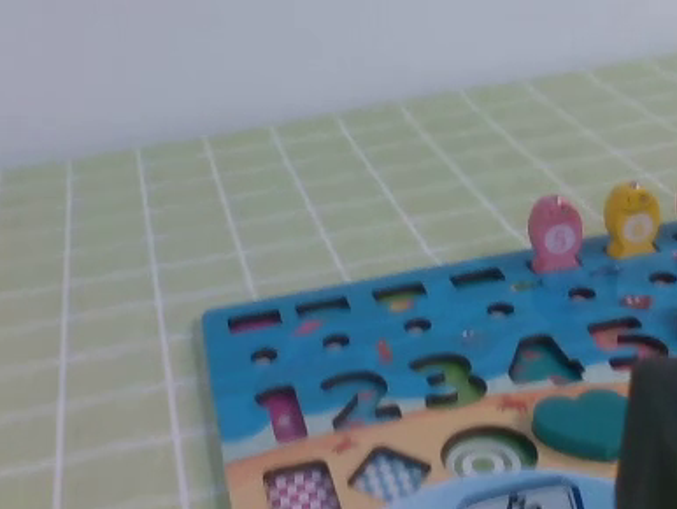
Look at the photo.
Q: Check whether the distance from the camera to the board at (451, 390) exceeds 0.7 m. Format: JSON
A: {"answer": false}
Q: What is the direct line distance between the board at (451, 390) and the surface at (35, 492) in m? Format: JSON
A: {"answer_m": 0.166}
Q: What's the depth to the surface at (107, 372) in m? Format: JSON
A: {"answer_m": 0.482}
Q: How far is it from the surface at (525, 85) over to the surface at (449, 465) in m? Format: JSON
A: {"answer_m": 0.450}
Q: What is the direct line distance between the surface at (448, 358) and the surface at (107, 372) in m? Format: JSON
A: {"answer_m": 0.153}
